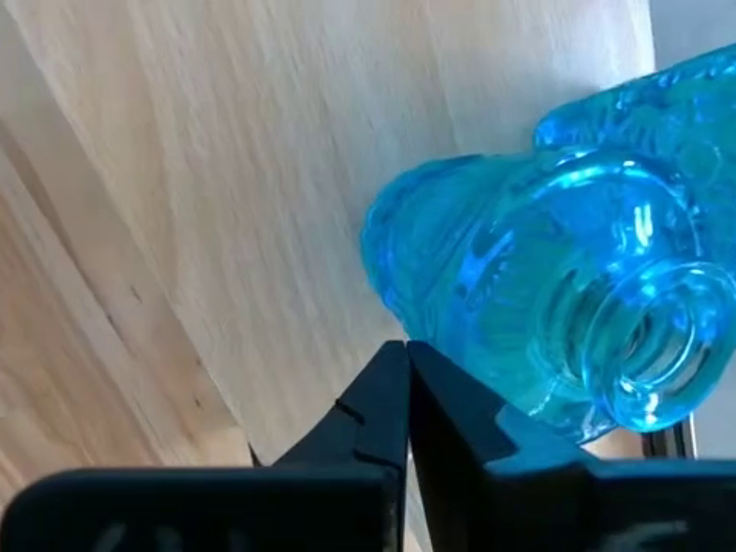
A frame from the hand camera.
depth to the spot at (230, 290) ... 0.16 meters
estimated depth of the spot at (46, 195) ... 0.18 meters
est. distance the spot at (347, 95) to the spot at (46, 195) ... 0.11 meters
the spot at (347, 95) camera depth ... 0.16 meters
